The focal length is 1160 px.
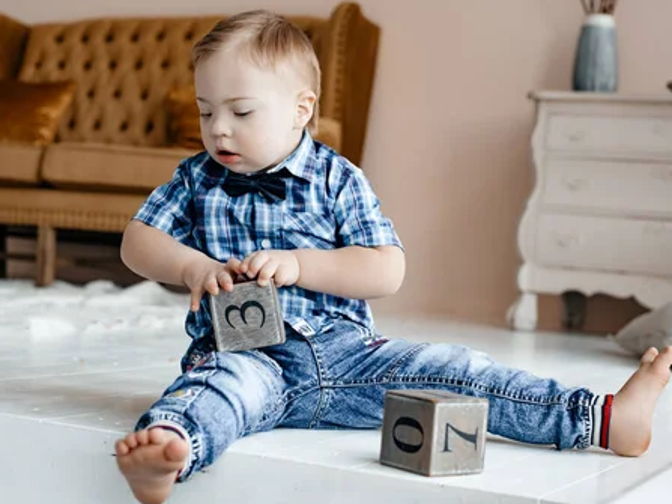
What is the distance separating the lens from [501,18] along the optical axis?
14.2 ft

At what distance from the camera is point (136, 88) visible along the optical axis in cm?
484

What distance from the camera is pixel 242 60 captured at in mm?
1411

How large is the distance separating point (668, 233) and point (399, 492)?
101 inches

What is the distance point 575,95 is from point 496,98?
2.32 ft

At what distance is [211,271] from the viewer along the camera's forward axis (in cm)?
140

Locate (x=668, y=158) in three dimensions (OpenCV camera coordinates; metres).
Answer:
(1.02, -0.29, 3.57)

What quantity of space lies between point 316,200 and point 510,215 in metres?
2.90

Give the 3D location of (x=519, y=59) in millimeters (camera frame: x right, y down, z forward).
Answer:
(681, -715, 4305)

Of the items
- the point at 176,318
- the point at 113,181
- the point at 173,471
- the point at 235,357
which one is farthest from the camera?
the point at 113,181

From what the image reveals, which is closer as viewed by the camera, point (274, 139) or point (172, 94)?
point (274, 139)

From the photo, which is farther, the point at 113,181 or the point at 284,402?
the point at 113,181

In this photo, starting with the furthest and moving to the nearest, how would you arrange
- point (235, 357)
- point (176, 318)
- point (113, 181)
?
point (113, 181) → point (176, 318) → point (235, 357)

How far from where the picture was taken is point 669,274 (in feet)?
11.7

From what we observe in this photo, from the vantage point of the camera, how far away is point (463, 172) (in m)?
4.44

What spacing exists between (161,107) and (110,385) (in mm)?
3081

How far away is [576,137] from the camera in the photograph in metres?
3.70

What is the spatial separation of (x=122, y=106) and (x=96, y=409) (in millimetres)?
3473

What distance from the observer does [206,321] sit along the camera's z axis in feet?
4.91

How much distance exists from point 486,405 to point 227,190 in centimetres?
47

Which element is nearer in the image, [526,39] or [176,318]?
[176,318]

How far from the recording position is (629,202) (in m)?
3.62

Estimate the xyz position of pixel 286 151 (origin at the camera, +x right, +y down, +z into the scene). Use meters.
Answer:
(-0.06, -0.13, 1.50)
